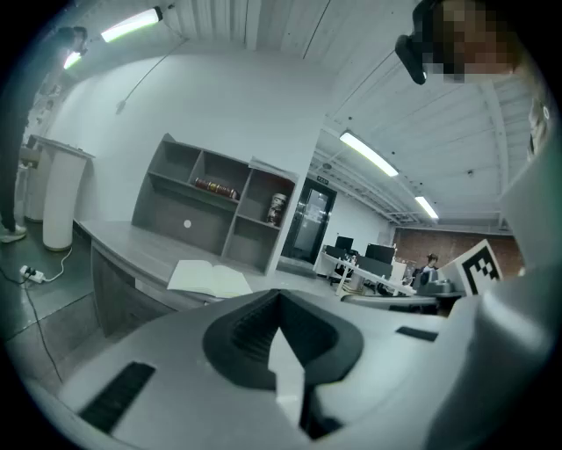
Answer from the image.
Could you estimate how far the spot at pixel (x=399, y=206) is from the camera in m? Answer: 3.181 m
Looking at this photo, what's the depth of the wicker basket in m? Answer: This photo doesn't show any wicker basket.
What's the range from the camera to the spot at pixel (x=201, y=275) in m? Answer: 0.418 m
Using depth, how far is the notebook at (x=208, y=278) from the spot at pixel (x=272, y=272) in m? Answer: 0.452 m
